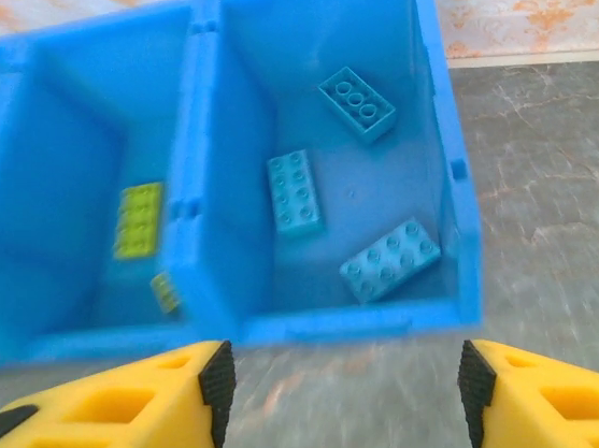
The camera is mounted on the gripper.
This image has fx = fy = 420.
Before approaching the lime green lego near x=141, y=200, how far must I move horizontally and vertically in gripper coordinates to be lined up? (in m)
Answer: left 0.176, down 0.084
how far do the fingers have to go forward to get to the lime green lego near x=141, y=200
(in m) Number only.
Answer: 0.255
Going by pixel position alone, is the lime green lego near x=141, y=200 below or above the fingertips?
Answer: above
